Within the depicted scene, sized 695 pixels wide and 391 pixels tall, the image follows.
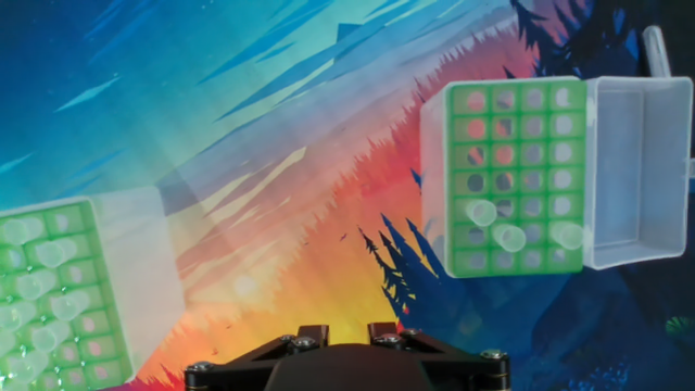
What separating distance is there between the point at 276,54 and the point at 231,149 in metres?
0.09

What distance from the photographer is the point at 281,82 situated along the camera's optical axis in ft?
1.42

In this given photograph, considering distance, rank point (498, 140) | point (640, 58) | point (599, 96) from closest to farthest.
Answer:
1. point (498, 140)
2. point (599, 96)
3. point (640, 58)

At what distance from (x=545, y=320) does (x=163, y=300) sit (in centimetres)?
35.1

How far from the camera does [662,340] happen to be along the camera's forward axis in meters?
0.47

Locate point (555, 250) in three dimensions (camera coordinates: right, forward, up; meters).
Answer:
(0.131, 0.316, -0.031)

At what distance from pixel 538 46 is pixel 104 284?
39.0 centimetres

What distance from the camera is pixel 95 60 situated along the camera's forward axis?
0.43 meters

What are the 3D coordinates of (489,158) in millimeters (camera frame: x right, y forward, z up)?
(87, 310, 28)

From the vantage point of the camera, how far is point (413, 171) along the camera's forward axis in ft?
1.46

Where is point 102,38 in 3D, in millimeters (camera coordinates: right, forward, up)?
(-215, 425, 141)

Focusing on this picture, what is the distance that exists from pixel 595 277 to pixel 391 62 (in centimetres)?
27.4

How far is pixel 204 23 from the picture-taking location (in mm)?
425

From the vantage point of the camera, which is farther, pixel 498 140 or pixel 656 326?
pixel 656 326

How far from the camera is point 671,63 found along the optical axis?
433mm

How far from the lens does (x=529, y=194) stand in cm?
31.2

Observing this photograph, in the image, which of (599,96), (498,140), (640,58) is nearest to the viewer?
(498,140)

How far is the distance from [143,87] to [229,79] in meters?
0.07

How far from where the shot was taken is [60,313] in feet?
1.02

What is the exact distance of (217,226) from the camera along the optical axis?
1.464 feet

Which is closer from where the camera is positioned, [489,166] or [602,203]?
[489,166]

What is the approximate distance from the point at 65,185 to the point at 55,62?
10.7cm
